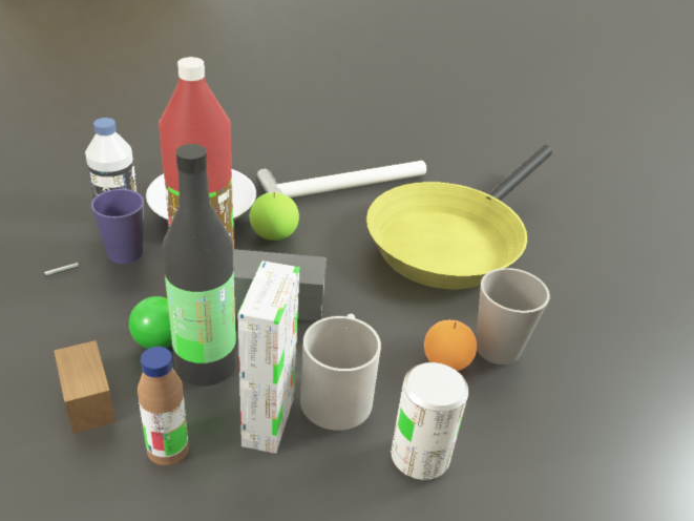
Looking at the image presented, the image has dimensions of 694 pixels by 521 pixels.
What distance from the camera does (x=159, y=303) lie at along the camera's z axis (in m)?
0.890

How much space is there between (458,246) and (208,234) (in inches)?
19.28

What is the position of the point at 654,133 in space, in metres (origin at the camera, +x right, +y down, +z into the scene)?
(0.615, -0.253, 1.490)

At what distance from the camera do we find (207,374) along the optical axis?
34.08 inches

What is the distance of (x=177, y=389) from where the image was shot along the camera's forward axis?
733mm

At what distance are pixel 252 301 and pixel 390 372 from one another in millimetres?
280

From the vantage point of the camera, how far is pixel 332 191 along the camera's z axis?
1238 mm

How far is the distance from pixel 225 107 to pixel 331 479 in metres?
0.884

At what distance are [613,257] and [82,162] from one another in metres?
0.892

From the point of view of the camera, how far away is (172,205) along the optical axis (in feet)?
3.103

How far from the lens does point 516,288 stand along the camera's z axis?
0.948 meters

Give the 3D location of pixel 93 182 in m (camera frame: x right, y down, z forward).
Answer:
(-0.378, -0.117, 1.085)

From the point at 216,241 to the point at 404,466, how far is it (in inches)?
12.44

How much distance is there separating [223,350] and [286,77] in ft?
2.890

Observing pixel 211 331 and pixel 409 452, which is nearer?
pixel 409 452

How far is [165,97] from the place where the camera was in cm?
146.7

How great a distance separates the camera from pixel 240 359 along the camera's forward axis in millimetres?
725

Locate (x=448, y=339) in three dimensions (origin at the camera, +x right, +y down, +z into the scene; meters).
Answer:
(0.124, 0.097, 0.893)

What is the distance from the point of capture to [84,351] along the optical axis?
833 millimetres
